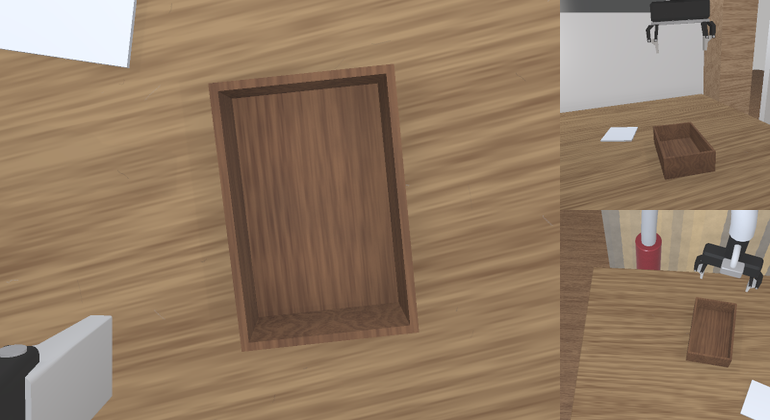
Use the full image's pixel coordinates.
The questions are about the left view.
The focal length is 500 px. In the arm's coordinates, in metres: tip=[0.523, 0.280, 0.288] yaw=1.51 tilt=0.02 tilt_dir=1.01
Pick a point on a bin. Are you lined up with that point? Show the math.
Bin: at (316, 207)
Going straight down, the gripper lands at: (326, 211)
Offset right in the picture ≈ -0.008 m
Offset up in the picture ≈ 0.004 m
Picture right, in the arm's axes = (cos(yaw), sin(yaw)) = (cos(1.51), sin(1.51)) = (0.061, 0.998)
Picture up, in the arm's axes = (-sin(yaw), cos(yaw)) = (-0.998, 0.061)
Move = offset right × picture right + offset up × picture up = -0.008 × (0.061, 0.998) + 0.004 × (-0.998, 0.061) = (-0.004, -0.008) m
Goal = tip + move = (0.523, 0.280) + (-0.004, -0.008) = (0.519, 0.272) m
Distance to move = √((-0.004)² + (-0.008)²) = 0.009 m
Lined up (within 0.02 m)? 0.009 < 0.02, so yes
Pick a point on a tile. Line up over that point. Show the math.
Tile: at (65, 8)
Going straight down, the gripper lands at: (326, 211)
Offset right in the picture ≈ -0.201 m
Offset up in the picture ≈ 0.147 m
Picture right, in the arm's axes = (cos(yaw), sin(yaw)) = (cos(1.51), sin(1.51)) = (0.061, 0.998)
Picture up, in the arm's axes = (-sin(yaw), cos(yaw)) = (-0.998, 0.061)
Move = offset right × picture right + offset up × picture up = -0.201 × (0.061, 0.998) + 0.147 × (-0.998, 0.061) = (-0.159, -0.192) m
Goal = tip + move = (0.523, 0.280) + (-0.159, -0.192) = (0.364, 0.088) m
Distance to move = √((-0.159)² + (-0.192)²) = 0.249 m
Already lined up (within 0.02 m)? 0.249 ≥ 0.02, so no
